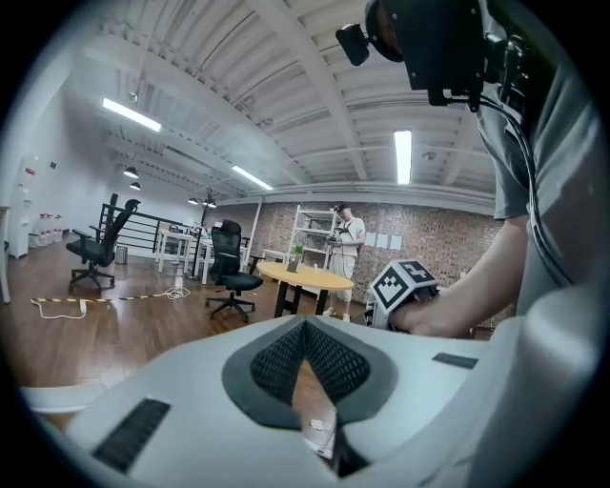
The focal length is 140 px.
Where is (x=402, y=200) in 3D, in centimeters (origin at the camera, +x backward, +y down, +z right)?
(-364.1, -115.2, 275.3)

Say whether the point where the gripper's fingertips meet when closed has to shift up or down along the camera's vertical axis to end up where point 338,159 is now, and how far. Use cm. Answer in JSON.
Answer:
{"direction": "up", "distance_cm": 230.2}

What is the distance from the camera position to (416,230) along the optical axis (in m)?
3.39

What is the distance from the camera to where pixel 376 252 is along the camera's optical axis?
3839mm

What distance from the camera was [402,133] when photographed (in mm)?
1499

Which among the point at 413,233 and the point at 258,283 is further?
the point at 413,233

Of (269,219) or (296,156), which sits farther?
(269,219)

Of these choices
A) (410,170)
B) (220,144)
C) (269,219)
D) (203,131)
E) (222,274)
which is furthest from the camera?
(269,219)

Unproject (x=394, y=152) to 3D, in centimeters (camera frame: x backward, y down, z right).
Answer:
(-277.5, -205.6, 203.7)

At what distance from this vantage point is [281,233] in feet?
18.61

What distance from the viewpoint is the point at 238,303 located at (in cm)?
215.2

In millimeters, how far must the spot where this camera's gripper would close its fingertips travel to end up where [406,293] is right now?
190

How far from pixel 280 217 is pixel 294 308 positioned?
169.79 inches

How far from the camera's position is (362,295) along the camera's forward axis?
3.84 m

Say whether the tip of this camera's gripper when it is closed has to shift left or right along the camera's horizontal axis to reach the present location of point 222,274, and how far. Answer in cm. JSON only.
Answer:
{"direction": "left", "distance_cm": 124.1}

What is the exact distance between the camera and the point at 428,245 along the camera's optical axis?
10.470ft

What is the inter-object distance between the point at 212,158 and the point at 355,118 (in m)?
4.64

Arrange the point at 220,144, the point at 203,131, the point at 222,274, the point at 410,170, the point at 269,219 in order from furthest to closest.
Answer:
the point at 269,219
the point at 220,144
the point at 203,131
the point at 410,170
the point at 222,274

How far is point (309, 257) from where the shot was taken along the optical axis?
484.5 centimetres

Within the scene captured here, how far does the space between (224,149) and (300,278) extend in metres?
4.70

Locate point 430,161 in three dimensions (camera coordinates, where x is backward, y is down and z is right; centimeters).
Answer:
(-260.6, -192.4, 299.4)

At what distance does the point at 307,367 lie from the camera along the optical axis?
4.077 feet

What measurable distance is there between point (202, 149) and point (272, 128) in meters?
2.82

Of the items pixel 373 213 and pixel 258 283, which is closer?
pixel 258 283

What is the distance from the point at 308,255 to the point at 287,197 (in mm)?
2612

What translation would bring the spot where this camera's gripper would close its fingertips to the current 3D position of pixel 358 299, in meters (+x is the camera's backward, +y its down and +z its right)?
(-3.764, 1.668, 1.489)

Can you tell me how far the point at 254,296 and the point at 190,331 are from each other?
1.69m
